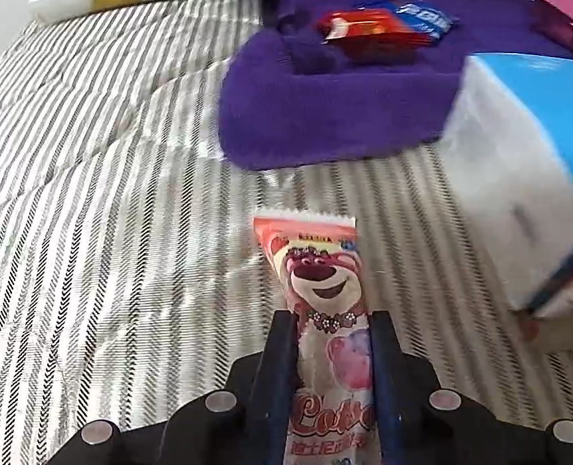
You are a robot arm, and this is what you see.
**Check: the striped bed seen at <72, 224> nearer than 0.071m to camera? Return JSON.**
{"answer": false}

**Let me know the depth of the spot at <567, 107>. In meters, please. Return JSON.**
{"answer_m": 0.106}

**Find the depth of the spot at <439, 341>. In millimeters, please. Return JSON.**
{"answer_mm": 124}

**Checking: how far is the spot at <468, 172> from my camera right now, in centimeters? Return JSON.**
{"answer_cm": 15.1}

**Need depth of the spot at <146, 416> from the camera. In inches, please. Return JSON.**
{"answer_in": 4.5}

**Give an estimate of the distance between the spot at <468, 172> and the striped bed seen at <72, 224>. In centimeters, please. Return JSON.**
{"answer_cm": 16.7}

